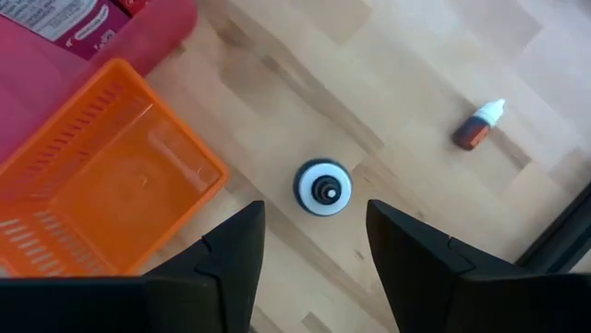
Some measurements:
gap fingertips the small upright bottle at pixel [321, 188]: 1.8in
